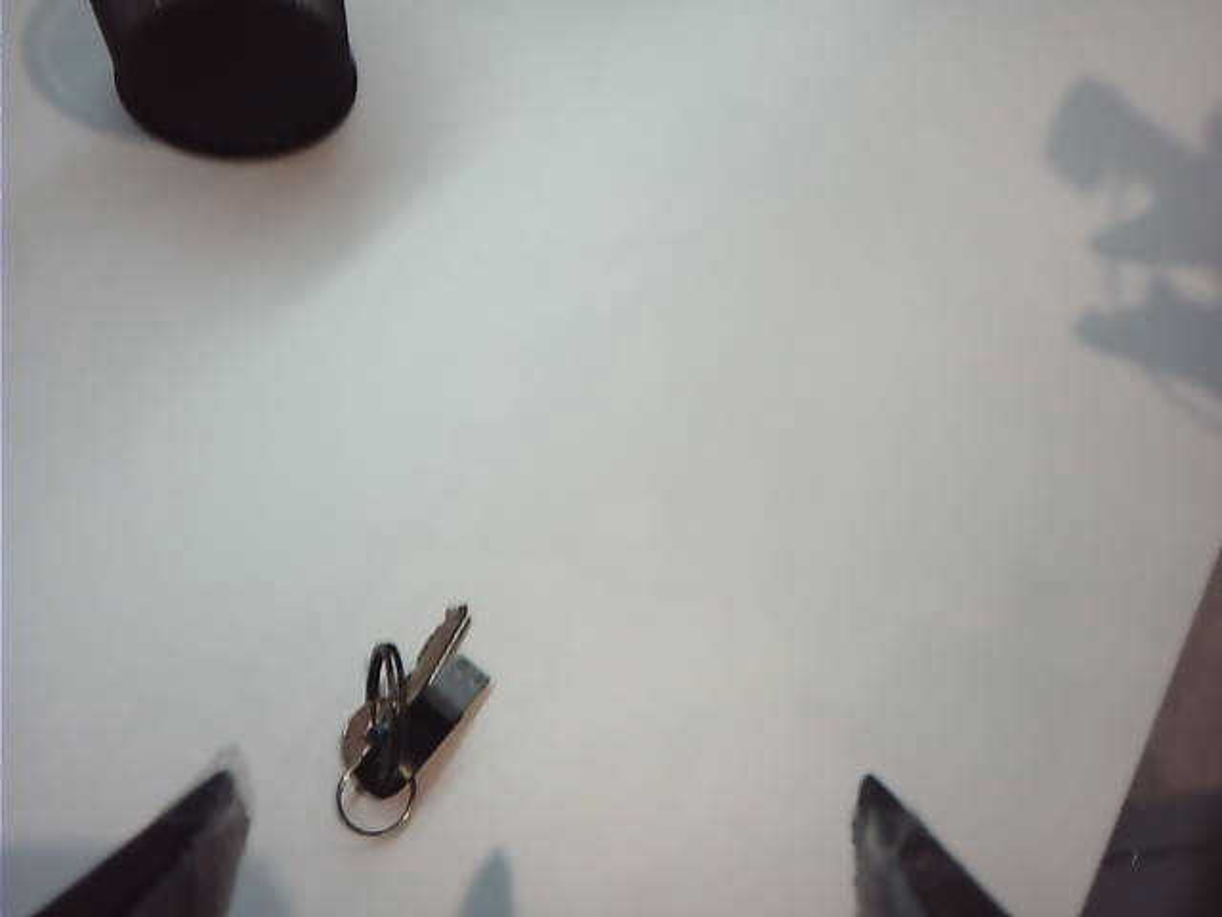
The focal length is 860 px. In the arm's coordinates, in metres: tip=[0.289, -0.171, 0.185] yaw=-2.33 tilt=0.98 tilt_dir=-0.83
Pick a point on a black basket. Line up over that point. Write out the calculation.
Black basket: pixel (226, 77)
Where the gripper would land: (521, 865)
Offset right in the image ≈ -0.126 m
Offset up in the image ≈ 0.250 m
Image right, in the arm's axes = (cos(yaw), sin(yaw)) = (cos(-2.33), sin(-2.33)) = (-0.688, -0.725)
Image up, in the arm's axes = (-sin(yaw), cos(yaw)) = (0.725, -0.688)
Move = offset right × image right + offset up × image up = -0.126 × (-0.688, -0.725) + 0.250 × (0.725, -0.688) = (0.268, -0.081) m
New position = tip + move = (0.289, -0.171) + (0.268, -0.081) = (0.557, -0.252) m
Length of the move = √(0.268² + (-0.081)²) = 0.280 m
Lined up already (within 0.02 m)? 0.280 ≥ 0.02, so no
